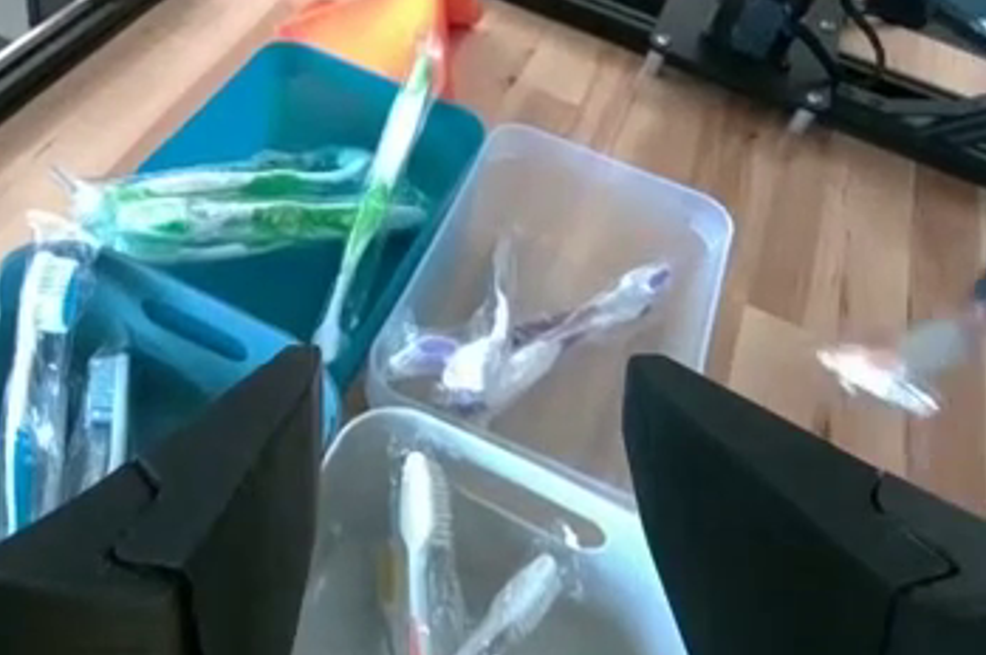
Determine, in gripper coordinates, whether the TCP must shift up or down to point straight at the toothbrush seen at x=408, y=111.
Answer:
down
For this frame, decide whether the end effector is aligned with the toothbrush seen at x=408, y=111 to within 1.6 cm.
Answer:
no
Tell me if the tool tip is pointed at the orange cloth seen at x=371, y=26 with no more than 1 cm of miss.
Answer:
no
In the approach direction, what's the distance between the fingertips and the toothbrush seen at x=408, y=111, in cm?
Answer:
35.0 cm
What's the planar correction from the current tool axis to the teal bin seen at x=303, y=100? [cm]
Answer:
6.0 cm left / 3.9 cm down
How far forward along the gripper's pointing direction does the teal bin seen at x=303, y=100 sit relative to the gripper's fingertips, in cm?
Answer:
39.7 cm
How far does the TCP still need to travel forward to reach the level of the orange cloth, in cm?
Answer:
43.7 cm
